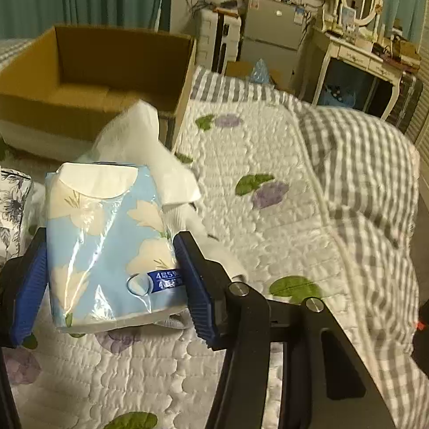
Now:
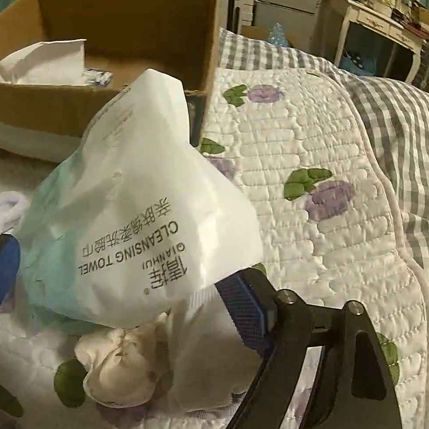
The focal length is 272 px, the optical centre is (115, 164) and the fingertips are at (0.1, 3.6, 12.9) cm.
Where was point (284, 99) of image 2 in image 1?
[242, 124]
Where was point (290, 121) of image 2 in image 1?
[245, 141]
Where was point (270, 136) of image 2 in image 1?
[228, 152]
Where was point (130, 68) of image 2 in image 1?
[125, 96]
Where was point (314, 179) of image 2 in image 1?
[259, 181]
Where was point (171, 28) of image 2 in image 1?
[157, 68]
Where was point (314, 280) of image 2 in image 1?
[254, 246]
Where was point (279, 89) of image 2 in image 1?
[240, 117]
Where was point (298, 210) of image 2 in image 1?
[245, 202]
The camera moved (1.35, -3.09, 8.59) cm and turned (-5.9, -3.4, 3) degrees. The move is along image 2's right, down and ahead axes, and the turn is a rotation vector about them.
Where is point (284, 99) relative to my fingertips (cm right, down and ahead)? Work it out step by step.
Match in image 1: (242, 124)
Lens distortion: too large to triangulate
Depth by eye ≈ 24.9 cm
Right of the camera ≈ 18.5 cm
Down from the camera ≈ -7.1 cm
From the fingertips = (right, down, depth) − fingertips = (18.5, -7.1, 24.9) − (0.1, 3.6, 12.9) = (18.4, -10.7, 12.0) cm
Between the fingers? no
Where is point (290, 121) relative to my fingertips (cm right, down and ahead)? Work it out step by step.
Match in image 1: (245, 141)
Lens distortion: too large to triangulate
Depth by eye ≈ 22.8 cm
Right of the camera ≈ 17.5 cm
Down from the camera ≈ -4.3 cm
From the fingertips = (right, down, depth) − fingertips = (17.5, -4.3, 22.8) − (0.1, 3.6, 12.9) = (17.4, -7.9, 9.9) cm
Between the fingers? no
